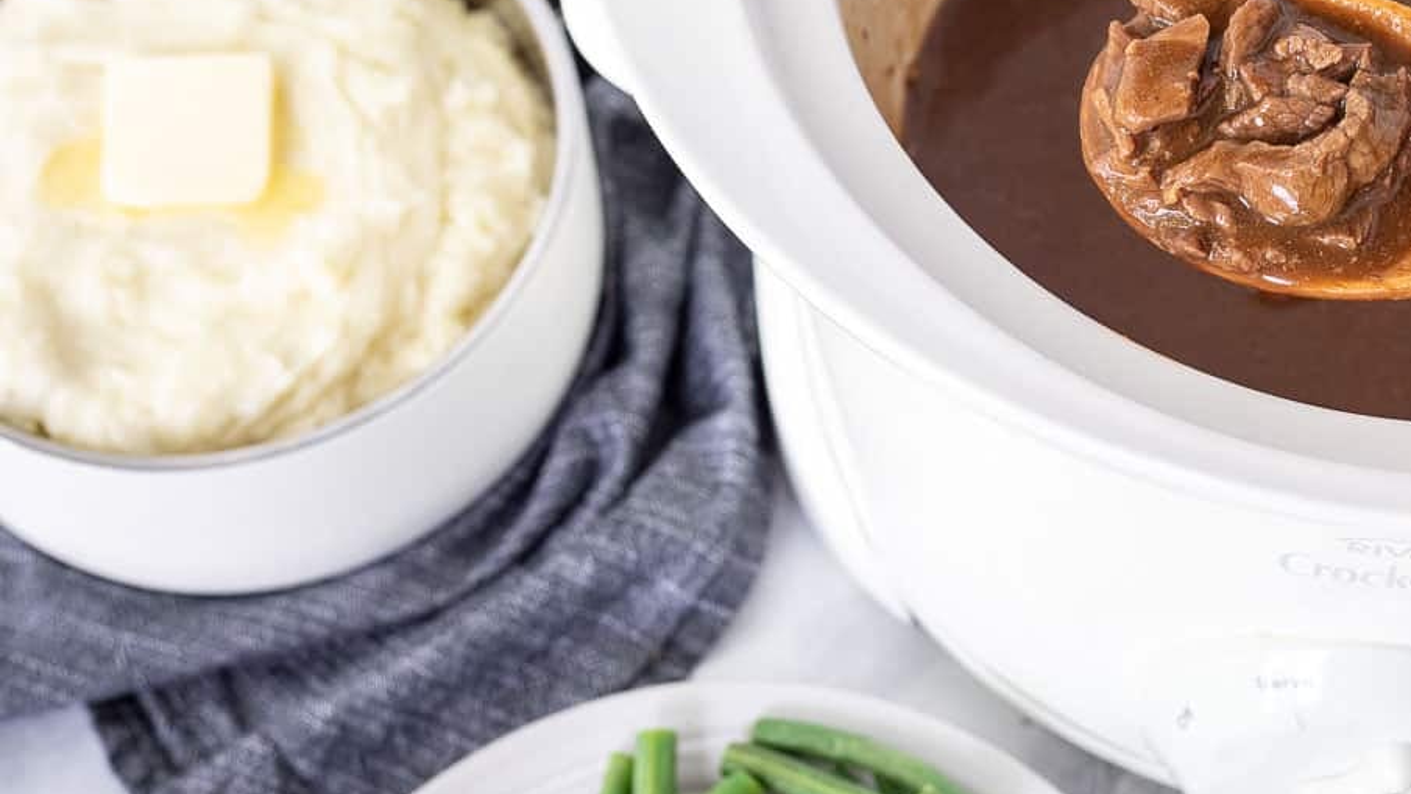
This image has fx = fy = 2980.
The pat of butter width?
1.3 in
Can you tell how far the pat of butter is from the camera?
22.2 in
